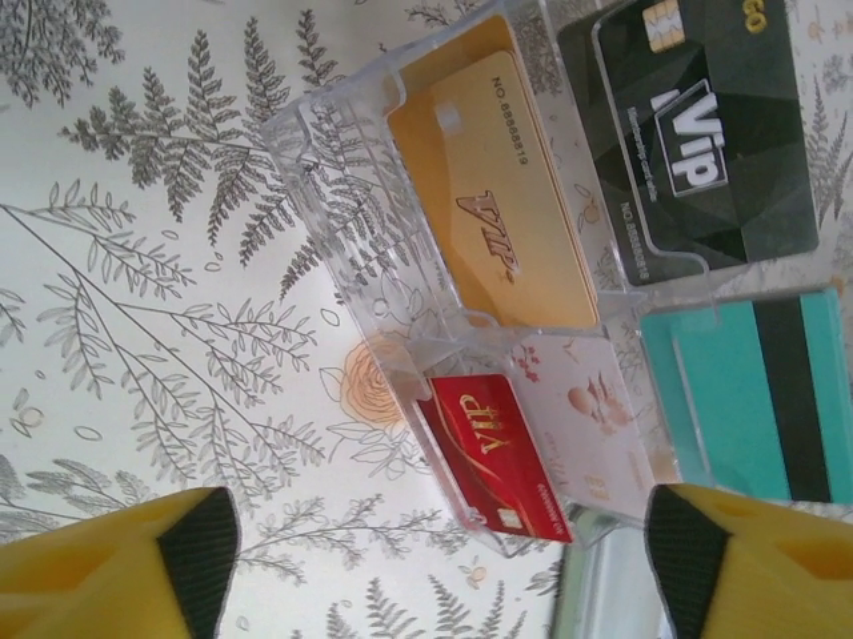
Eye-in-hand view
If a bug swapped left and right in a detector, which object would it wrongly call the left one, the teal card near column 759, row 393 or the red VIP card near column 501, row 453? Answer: The teal card
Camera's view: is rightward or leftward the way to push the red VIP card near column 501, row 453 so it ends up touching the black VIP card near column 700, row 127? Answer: Rightward
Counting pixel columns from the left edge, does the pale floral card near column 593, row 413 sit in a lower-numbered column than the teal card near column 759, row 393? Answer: Yes
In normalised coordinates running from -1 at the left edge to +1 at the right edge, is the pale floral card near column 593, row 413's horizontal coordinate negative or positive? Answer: Positive
